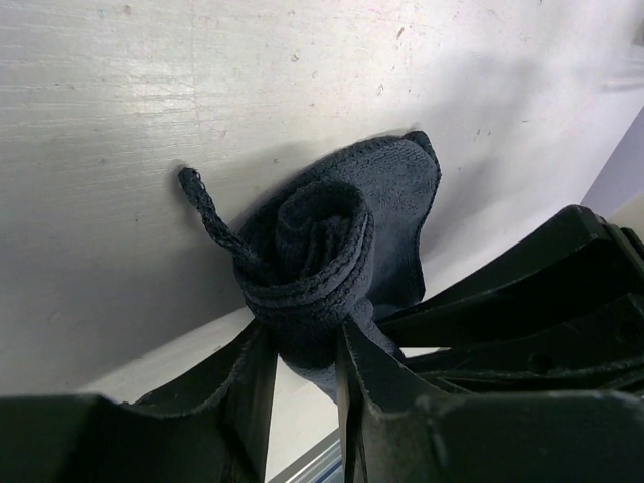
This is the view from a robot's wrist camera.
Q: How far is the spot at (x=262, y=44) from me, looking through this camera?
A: 98 mm
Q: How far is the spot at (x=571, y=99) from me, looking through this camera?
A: 285 mm
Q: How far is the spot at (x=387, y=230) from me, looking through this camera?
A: 184 mm
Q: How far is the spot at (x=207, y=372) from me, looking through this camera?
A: 85 mm
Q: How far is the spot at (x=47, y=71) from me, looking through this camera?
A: 72 mm
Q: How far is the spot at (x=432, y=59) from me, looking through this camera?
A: 148 mm
